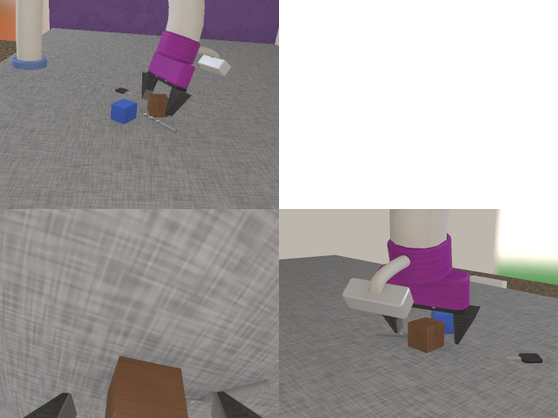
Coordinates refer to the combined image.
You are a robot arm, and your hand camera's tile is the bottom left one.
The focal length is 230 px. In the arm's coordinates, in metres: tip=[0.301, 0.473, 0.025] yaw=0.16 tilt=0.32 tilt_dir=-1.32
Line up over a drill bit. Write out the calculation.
Drill bit: pixel (232, 392)
Spot straight below the gripper: (141, 384)
Offset right in the image ≈ 0.058 m
Offset up in the image ≈ -0.009 m
Image right, in the arm's axes = (cos(yaw), sin(yaw)) = (cos(0.16), sin(0.16)) = (0.987, 0.159)
Image up, in the arm's axes = (-sin(yaw), cos(yaw)) = (-0.159, 0.987)
Move = offset right · image right + offset up · image up = 0.058 · (0.987, 0.159) + (-0.009) · (-0.159, 0.987) = (0.059, 0.000) m
New position = tip + move = (0.301, 0.473) + (0.059, 0.000) = (0.360, 0.473) m
Length of the move = √(0.059² + 0.000²) = 0.059 m
Lined up before the move (within 0.02 m)? 0.059 ≥ 0.02, so no
